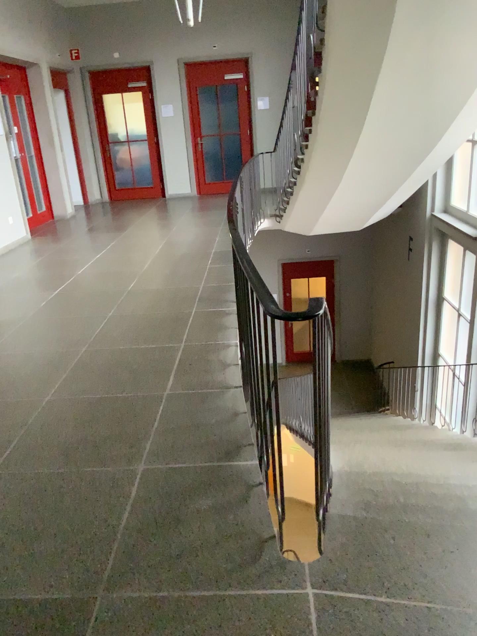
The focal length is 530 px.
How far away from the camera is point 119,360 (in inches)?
136

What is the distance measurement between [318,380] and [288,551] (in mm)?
626

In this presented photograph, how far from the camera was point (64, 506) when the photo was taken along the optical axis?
2.15 metres

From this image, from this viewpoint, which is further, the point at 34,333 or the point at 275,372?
the point at 34,333

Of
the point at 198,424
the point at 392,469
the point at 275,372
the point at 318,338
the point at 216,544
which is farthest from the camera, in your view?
the point at 392,469

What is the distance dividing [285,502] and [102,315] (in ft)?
9.24

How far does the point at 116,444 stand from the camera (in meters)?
2.55

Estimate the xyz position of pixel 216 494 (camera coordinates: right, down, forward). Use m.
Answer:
(-0.09, 0.76, 2.17)

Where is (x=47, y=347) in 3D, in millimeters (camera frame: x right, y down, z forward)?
(-1337, 259, 3705)

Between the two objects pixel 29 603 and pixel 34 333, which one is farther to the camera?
pixel 34 333

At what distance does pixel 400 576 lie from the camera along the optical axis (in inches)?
68.1

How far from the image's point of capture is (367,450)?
177 inches

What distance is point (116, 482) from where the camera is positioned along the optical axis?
2.28 meters

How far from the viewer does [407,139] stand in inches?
187

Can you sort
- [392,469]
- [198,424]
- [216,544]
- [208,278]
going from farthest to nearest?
[208,278] → [392,469] → [198,424] → [216,544]

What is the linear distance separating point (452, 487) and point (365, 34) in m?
2.85

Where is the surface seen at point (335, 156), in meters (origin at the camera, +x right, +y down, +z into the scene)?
(0.93, -1.46, 4.98)

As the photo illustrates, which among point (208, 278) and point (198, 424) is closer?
point (198, 424)

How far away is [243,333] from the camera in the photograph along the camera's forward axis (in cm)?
250

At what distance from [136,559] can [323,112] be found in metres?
3.80

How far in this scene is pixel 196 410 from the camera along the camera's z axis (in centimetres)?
282

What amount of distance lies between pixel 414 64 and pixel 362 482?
285 centimetres

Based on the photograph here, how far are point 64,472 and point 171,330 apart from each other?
163 centimetres
